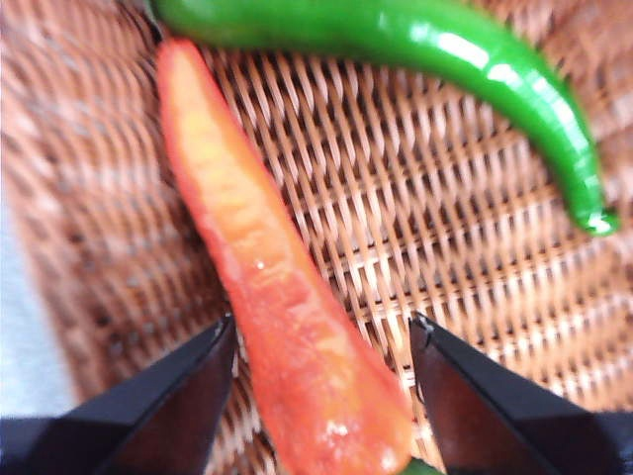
What lateral offset separates the carrot at pixel (266, 297) from the gripper's fingertips?
=> 1.6cm left
Q: Based on the wrist camera image, which vertical direction must the end effector shift to point directly at the carrot at pixel (266, 297)?
A) down B) up
=> B) up
